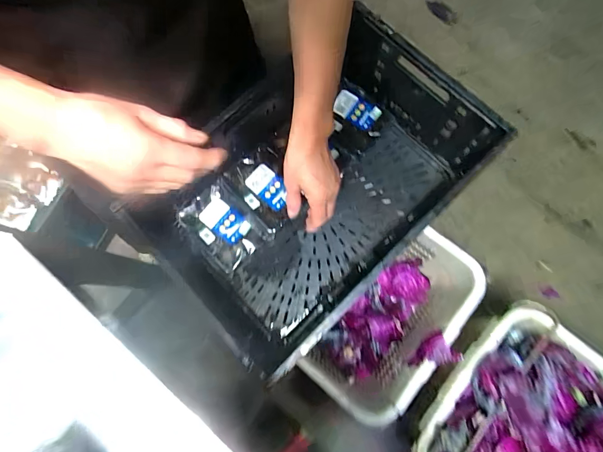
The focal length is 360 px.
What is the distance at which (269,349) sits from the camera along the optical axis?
75.8 cm

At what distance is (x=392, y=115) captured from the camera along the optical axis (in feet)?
2.62

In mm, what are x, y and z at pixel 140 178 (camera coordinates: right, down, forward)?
(-142, -42, 312)

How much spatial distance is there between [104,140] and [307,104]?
0.731 ft

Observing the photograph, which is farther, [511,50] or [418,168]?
[511,50]

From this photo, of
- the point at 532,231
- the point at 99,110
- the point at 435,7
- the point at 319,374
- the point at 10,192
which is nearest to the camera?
the point at 99,110

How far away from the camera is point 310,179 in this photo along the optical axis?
0.44 meters

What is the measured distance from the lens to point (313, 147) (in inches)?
17.21

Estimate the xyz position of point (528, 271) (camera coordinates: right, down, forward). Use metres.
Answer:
(0.672, 0.134, 1.057)

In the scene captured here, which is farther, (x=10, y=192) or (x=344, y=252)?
(x=10, y=192)

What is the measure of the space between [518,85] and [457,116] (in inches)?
20.07

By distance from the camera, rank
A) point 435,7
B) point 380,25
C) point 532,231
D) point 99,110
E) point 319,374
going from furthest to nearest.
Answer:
point 435,7 → point 532,231 → point 319,374 → point 380,25 → point 99,110

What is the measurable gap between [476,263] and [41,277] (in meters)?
0.76

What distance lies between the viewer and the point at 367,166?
0.84 meters

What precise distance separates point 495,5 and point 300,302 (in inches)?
43.96

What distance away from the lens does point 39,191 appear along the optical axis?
89.1 cm

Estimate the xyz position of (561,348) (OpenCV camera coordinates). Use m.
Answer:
(0.540, 0.255, 0.746)

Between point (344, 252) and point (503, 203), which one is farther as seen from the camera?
point (503, 203)

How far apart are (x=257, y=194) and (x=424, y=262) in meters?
0.48

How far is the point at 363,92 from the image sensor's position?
0.81 metres

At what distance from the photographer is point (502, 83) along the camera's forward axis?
104.8 centimetres

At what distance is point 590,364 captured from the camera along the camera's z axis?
2.401 feet

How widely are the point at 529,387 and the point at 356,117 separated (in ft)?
2.19
